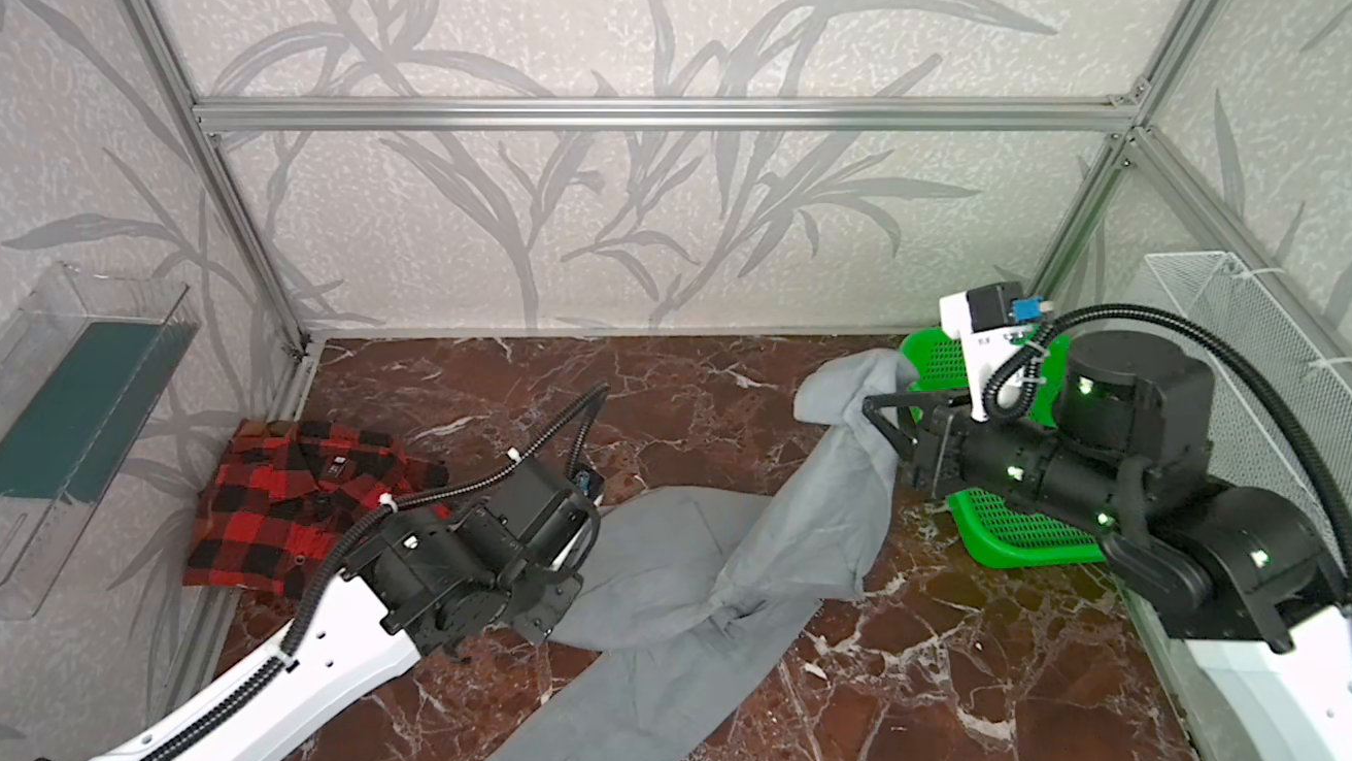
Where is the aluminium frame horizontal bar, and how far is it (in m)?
(207, 110), 0.964 m
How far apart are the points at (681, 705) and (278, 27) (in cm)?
92.6
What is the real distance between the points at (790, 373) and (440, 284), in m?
0.58
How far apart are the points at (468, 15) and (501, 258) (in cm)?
36.4
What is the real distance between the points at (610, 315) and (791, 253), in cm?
30.9
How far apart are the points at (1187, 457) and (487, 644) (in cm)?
73.8
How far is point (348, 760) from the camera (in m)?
0.83
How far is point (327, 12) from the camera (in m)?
0.89
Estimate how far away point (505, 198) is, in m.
1.09
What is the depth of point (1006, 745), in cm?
84.8
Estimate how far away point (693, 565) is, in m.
0.92
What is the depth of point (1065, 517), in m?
0.48
